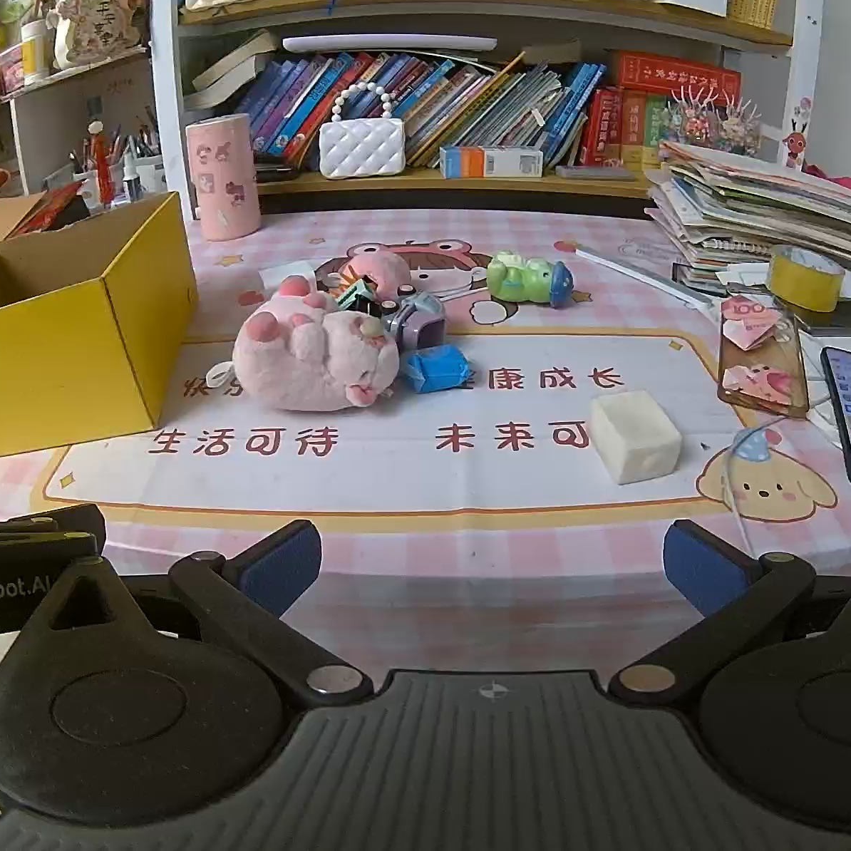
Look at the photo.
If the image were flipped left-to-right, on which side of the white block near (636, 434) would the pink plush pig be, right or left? right
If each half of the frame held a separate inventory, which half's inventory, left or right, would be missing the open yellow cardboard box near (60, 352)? right
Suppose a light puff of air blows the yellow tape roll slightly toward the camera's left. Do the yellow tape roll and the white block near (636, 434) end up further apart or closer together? closer together
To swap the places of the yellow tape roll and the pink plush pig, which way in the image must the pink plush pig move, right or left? right
